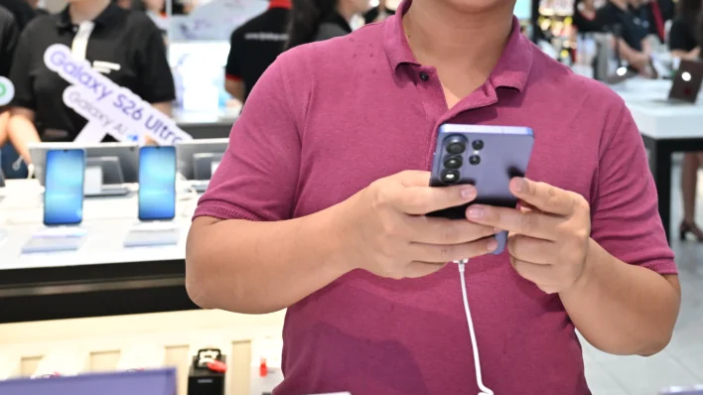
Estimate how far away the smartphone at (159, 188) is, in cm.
201.1
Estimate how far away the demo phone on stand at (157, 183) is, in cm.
201.1
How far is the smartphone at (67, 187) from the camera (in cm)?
196.4
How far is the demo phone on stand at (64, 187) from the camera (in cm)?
196.4
